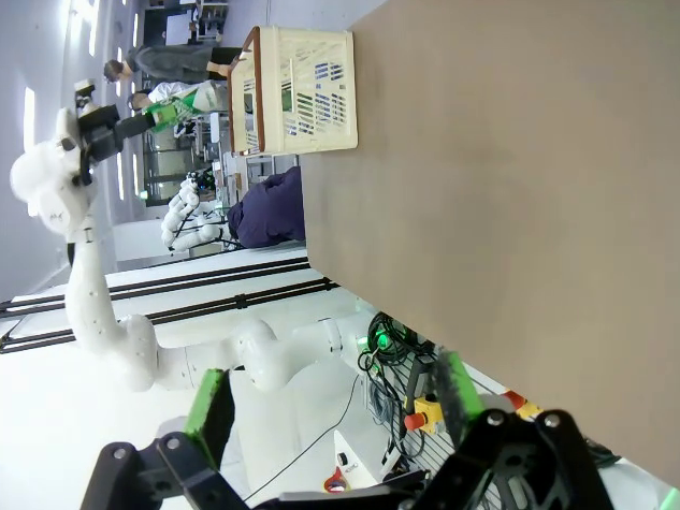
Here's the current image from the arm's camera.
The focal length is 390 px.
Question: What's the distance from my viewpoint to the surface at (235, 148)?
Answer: 96.1 cm

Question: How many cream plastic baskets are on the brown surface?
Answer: There is one cream plastic basket on the brown surface.

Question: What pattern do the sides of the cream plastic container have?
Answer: Rows of slotted openings

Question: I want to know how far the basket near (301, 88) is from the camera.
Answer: 70.1 cm

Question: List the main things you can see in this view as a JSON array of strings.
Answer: ["white robot arm", "brown table surface", "cream plastic basket", "black cables", "red and yellow button", "people in the background", "black gripper with green pads"]

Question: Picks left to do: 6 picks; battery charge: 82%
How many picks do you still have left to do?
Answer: You asked about the remaining picks, and I have 6 picks left to do.

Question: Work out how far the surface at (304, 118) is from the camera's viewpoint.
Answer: 71.6 cm

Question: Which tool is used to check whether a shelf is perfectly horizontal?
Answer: A spirit level

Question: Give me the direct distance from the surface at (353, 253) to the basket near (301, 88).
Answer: 37.7 cm

